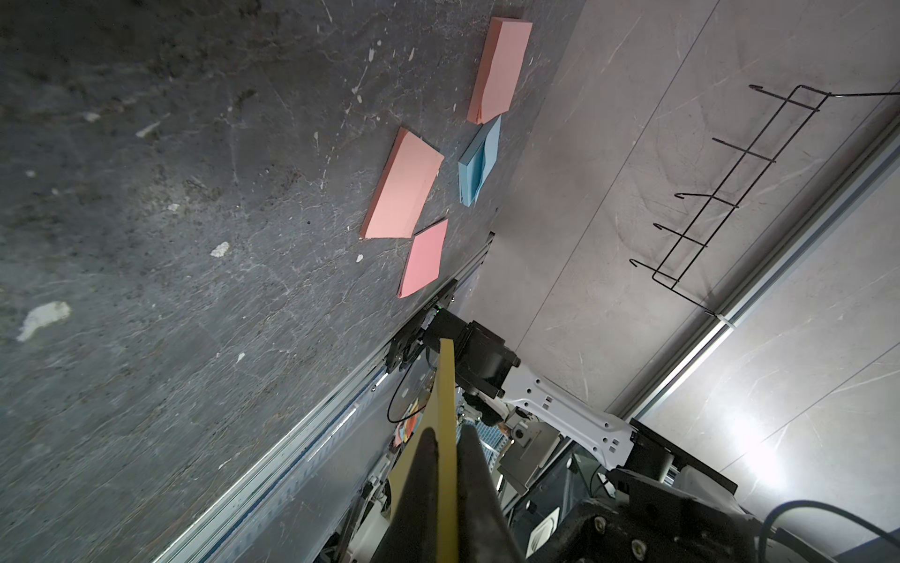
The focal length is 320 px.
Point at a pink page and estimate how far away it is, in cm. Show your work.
Position in the image: (414, 161)
Edges: (384, 237), (422, 141)
Apparent size = √((422 - 384)² + (237 - 141)²) = 103 px
Real size ≈ 7.4 cm
Depth = focal length · real size / apparent size = 320 · 7.4 / 103 = 23.0 cm
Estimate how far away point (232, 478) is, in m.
0.226
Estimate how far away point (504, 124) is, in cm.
41.4
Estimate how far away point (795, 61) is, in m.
0.456
